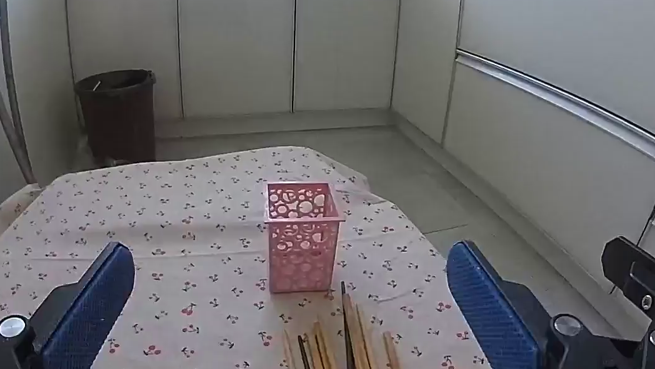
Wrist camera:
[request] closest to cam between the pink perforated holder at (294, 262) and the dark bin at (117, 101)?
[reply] The pink perforated holder, by the look of it.
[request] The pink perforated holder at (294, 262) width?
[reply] Close to 6.7cm.
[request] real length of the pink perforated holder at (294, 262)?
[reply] around 11.9cm
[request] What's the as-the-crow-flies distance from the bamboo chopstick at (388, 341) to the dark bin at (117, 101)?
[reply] Approximately 92.2cm.
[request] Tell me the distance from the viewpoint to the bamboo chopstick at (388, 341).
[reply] 32.5cm, roughly.
